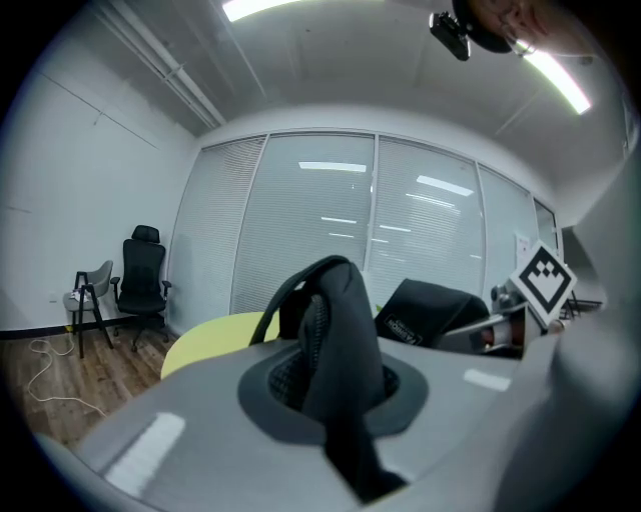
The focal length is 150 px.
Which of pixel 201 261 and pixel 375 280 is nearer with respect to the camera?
pixel 375 280

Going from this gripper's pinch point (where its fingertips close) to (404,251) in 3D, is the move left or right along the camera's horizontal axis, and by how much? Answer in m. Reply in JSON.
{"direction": "right", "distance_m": 0.631}

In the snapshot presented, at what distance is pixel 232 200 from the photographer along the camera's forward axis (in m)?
1.333

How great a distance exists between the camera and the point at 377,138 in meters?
1.212

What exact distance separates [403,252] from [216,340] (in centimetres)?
129.7

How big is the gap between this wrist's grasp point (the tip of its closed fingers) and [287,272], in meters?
1.114

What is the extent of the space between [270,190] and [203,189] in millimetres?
946

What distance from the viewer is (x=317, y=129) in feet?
4.241

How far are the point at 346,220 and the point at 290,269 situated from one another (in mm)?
588

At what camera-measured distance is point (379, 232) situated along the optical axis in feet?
3.723

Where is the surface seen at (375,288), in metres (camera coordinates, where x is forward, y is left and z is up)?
(1.100, -0.402, -0.253)

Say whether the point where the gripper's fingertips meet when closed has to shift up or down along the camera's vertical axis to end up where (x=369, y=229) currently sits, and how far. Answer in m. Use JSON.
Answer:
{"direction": "up", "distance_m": 0.256}

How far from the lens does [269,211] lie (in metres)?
1.264

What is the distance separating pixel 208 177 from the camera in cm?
143.8

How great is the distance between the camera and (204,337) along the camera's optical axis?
534 mm

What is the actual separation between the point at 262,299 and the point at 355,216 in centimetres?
101.7

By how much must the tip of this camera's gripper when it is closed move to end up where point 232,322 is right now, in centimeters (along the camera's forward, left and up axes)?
(65.5, 52.9, -34.0)

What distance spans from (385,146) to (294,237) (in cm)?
122.5

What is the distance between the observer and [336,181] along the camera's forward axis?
122.2 centimetres

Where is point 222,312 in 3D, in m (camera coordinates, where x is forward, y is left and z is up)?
(1.214, 0.927, -0.535)

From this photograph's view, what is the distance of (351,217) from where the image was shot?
3.842 feet

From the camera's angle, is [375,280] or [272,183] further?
[272,183]

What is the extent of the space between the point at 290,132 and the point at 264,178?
61.7 centimetres

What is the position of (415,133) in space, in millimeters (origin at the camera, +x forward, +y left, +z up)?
(1171, -970, 1278)
